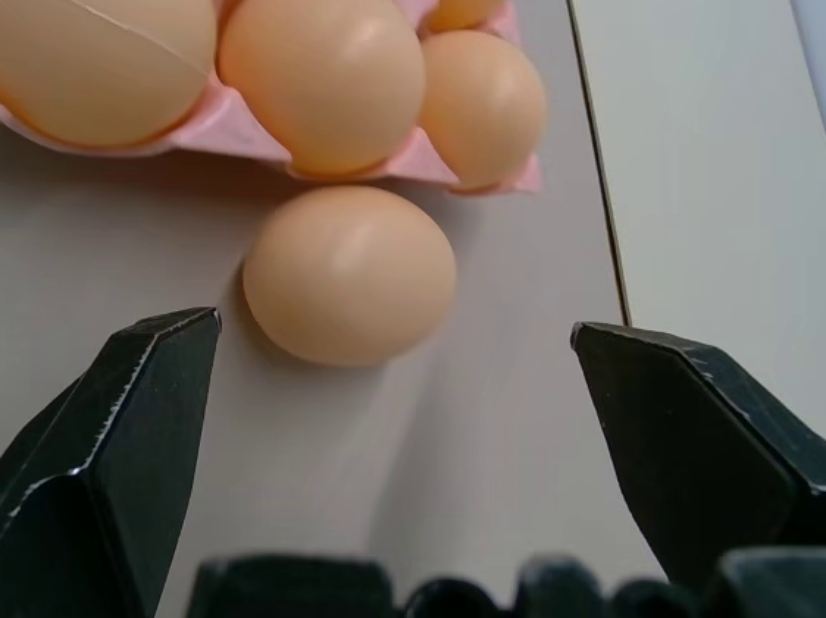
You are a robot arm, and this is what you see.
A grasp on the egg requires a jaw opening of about 5 cm.
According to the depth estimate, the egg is 11 cm from the camera.
